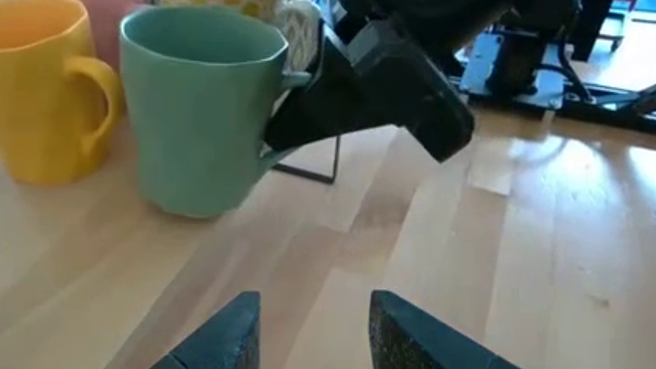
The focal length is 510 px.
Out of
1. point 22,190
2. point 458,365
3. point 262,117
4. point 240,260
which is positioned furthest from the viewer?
point 240,260

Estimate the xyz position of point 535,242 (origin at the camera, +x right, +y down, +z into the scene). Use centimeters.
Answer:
(20.1, 5.8, 51.9)

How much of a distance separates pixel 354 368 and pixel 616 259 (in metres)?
0.285

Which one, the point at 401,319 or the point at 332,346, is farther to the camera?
the point at 332,346

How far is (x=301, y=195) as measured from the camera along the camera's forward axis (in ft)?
1.828

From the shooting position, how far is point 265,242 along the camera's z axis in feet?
1.632

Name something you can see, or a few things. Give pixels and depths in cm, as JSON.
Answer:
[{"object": "green mug", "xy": [203, 112], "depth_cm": 25.1}]

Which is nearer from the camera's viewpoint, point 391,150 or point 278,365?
point 278,365

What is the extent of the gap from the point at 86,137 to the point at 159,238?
0.294 ft

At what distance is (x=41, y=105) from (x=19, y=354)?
0.477 ft

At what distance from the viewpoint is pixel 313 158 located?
0.613m

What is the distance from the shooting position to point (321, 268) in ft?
1.560

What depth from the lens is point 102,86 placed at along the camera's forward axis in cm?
28.9

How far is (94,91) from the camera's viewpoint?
0.306m

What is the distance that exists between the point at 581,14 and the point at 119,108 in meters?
1.021

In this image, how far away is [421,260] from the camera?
49.1 cm

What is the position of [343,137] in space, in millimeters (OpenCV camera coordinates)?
(17, -58, 649)

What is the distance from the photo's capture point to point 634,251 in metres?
0.518
